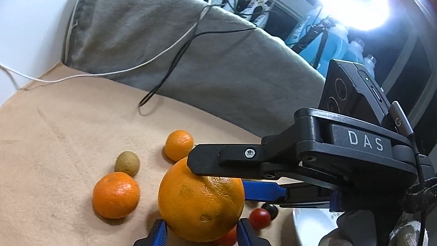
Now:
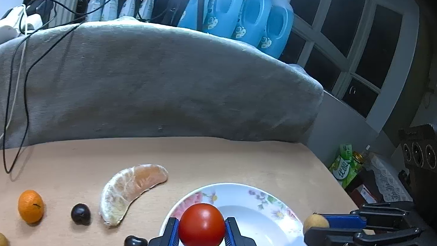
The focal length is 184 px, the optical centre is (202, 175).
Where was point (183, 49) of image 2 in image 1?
[315, 89]
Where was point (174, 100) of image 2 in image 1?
[293, 120]
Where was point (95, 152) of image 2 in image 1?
[225, 130]
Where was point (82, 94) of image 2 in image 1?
[235, 80]
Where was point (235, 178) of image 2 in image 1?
hidden
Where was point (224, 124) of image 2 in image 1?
hidden
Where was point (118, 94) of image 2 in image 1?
[261, 96]
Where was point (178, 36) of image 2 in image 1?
[317, 78]
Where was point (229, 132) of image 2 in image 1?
hidden
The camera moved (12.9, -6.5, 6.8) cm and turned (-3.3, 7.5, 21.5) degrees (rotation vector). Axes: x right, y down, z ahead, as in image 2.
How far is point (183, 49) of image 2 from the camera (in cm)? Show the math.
Match in image 1: (315, 89)
Lens distortion: too large to triangulate
Estimated depth ≈ 21.5 cm
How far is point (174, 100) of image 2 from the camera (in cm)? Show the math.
Match in image 1: (293, 120)
Lens distortion: too large to triangulate
Estimated depth ≈ 27.3 cm
